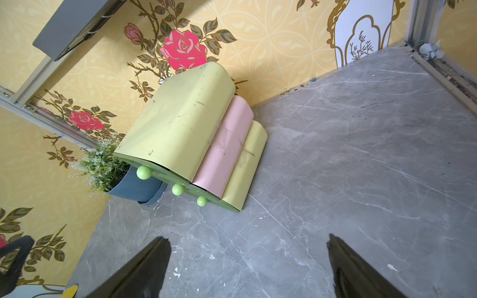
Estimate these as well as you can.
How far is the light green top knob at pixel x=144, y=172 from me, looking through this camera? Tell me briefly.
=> I'd say 12.6 in.
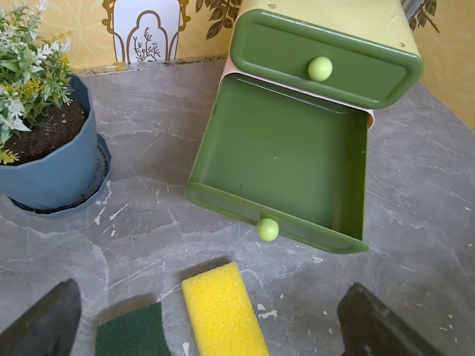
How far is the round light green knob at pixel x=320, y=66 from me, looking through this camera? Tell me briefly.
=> I'd say 11.2 in.
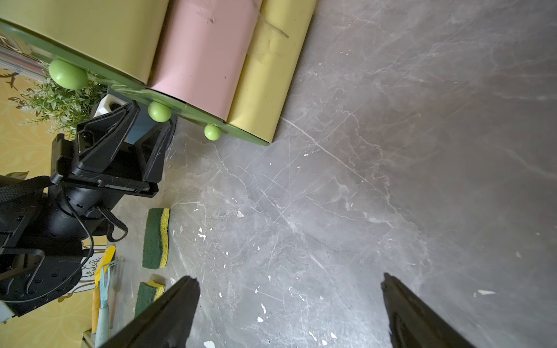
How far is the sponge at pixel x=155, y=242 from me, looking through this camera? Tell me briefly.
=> I'd say 15.3 in.
